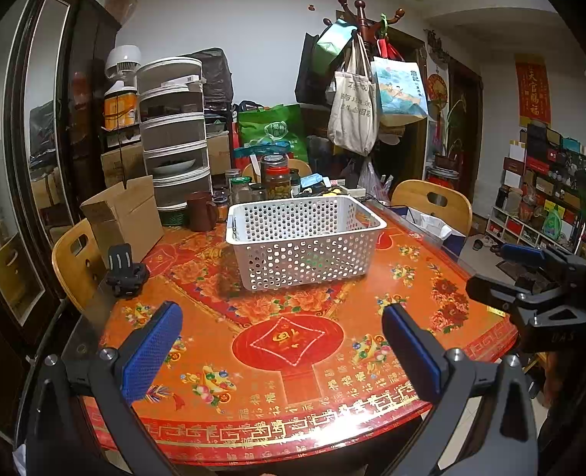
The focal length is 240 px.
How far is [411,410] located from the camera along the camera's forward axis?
0.739 ft

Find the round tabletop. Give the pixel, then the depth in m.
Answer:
(288, 376), 0.296 m

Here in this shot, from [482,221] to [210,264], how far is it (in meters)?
3.236

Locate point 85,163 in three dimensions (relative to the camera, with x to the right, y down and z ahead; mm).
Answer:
(-1036, -374, 795)

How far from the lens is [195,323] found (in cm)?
37.7

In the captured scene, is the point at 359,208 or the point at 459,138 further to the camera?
the point at 459,138

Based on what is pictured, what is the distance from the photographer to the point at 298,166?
127.2cm

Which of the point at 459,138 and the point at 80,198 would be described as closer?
the point at 80,198

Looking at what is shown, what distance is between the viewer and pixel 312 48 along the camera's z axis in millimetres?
827

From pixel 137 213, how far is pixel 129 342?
0.584m

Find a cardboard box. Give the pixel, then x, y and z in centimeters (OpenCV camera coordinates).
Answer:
[124, 218], at (-40.6, -4.5, 46.4)

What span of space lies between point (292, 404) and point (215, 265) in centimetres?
37.6

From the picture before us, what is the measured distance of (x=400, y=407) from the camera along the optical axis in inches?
9.15

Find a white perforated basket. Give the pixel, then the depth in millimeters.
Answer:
(304, 241), 402 millimeters

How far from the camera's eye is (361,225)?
532 mm

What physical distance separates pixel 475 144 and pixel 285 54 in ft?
8.797

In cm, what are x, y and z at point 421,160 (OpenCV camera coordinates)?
(132.2, -78.7, 207.3)

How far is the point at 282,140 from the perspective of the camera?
124.6cm

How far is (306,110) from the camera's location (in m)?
1.478

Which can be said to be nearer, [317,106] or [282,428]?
[282,428]
